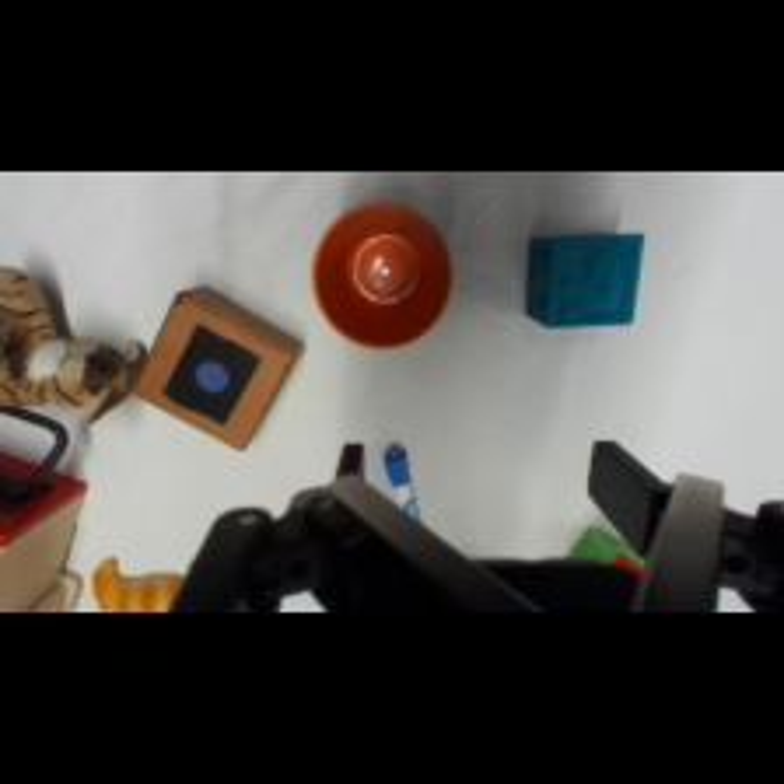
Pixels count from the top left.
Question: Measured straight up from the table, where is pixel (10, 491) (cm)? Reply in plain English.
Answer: Its height is 4.5 cm.

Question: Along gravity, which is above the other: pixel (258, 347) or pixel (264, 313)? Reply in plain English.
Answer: Pixel (258, 347) is higher.

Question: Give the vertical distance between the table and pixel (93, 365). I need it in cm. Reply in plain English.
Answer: It's 4.6 cm up.

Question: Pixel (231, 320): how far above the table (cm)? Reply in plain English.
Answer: It's 3.4 cm up.

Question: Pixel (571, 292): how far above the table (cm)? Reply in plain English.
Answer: It's 5.2 cm up.

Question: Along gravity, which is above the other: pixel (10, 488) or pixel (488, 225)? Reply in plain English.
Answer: Pixel (10, 488) is higher.

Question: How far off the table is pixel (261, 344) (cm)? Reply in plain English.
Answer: Its height is 3.7 cm.

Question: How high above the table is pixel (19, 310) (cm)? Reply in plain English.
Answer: It's 3.1 cm up.

